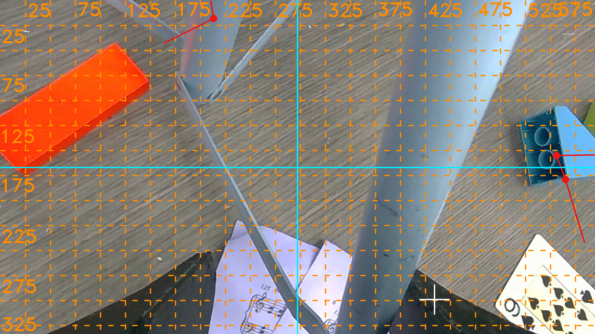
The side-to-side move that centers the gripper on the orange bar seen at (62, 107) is 113 millimeters left.
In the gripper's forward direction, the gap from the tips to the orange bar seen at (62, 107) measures 93 millimeters.
